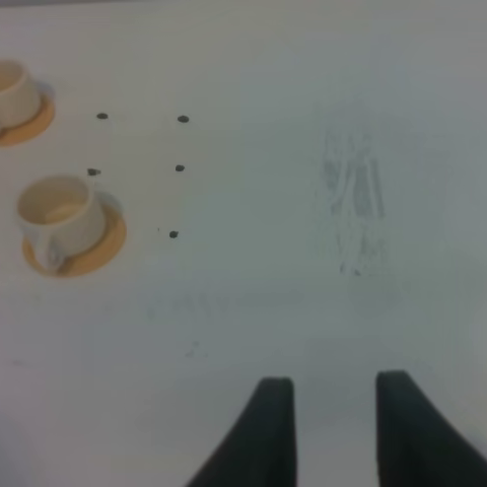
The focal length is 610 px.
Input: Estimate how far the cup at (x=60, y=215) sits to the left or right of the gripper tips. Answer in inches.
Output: 7.3 to the left
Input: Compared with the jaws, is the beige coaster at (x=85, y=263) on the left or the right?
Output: left
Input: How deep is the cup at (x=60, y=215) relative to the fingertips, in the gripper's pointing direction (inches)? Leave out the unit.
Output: 13.2
